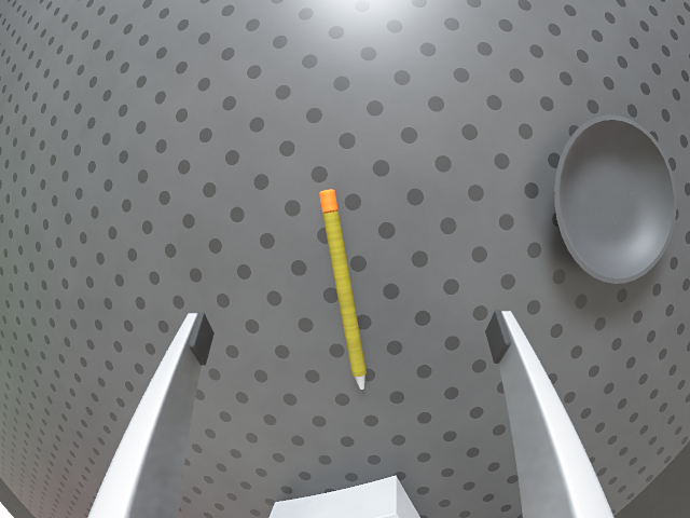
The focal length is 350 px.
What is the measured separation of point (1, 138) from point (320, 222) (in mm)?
359

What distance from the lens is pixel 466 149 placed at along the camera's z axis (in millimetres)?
189

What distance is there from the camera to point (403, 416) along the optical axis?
0.217 meters

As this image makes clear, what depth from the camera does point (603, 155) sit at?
0.569 feet

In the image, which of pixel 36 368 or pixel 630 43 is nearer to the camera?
pixel 630 43

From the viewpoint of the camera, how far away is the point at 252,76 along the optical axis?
196 mm

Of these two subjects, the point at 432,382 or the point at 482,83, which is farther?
the point at 432,382

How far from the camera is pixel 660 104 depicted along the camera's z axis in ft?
0.537

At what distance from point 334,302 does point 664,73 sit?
0.295 meters

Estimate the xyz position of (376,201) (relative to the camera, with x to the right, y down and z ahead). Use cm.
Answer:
(1.8, -3.3, 19.9)

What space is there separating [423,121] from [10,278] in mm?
406

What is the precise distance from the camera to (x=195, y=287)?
0.220 m

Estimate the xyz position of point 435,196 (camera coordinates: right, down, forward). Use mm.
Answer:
(51, -35, 195)

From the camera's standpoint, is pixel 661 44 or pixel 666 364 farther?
pixel 666 364

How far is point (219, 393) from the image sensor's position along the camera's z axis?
231mm

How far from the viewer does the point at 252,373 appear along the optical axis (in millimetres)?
225

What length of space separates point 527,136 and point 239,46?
0.188m
